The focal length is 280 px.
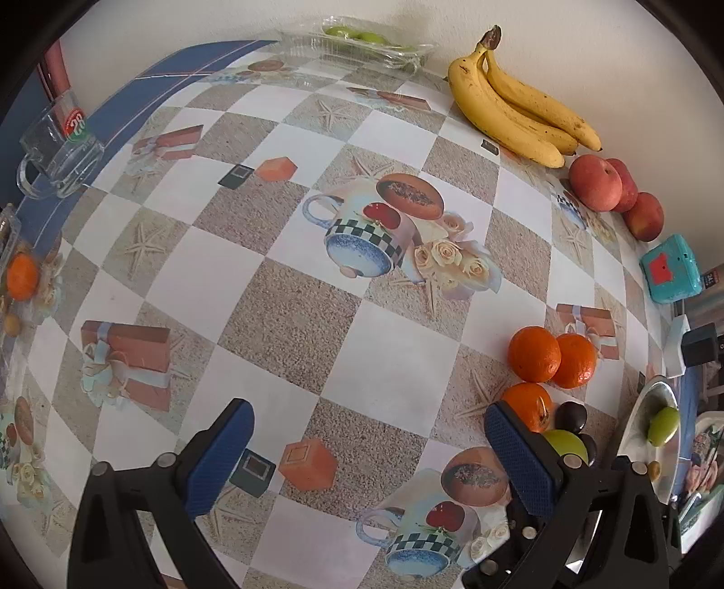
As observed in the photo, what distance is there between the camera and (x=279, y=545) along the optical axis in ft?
0.373

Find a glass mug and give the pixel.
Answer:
[59,150]

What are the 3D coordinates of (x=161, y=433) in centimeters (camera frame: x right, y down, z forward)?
(-12.0, 6.7, 12.0)

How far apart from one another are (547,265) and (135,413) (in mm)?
319

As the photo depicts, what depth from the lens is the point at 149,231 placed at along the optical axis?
15.1cm

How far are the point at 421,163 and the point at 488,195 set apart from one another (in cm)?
6.2

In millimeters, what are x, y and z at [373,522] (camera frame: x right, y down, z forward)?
(4, 114, 126)

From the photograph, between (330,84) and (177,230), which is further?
(330,84)

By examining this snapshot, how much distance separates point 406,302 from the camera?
16.6cm

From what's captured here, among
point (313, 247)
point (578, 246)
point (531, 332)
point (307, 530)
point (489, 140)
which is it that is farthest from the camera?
point (489, 140)

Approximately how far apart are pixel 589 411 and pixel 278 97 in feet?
1.325

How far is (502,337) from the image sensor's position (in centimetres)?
17.0

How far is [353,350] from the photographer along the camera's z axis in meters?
0.153

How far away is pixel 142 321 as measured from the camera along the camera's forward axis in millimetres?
135

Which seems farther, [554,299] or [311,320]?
[554,299]

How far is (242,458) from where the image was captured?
4.96 inches

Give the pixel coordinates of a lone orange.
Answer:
[21,276]

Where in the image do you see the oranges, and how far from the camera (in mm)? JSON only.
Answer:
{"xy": [534, 354], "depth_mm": 139}

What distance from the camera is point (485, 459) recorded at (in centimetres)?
14.7

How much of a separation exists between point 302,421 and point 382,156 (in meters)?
0.199
